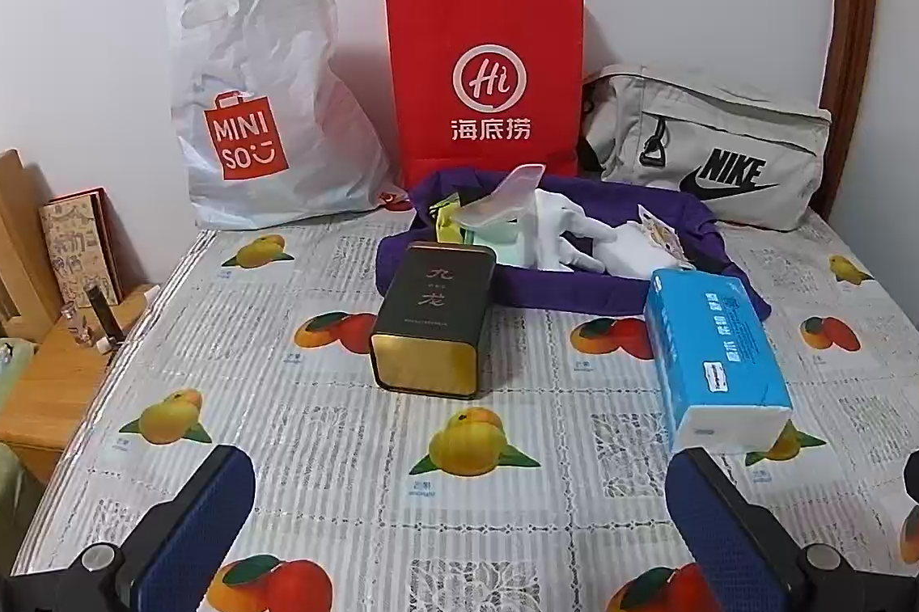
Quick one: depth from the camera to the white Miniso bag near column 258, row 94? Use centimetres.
45.4 cm.
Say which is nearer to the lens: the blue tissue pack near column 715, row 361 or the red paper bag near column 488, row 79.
The blue tissue pack, I think.
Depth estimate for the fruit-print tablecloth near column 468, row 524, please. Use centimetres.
It's 29.8 cm away.
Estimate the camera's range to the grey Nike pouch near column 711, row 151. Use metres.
I'd estimate 0.543 m.
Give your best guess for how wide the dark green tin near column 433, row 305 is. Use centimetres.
My estimate is 7.9 cm.
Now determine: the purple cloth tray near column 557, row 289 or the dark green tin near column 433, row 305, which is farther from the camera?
The purple cloth tray is deeper.
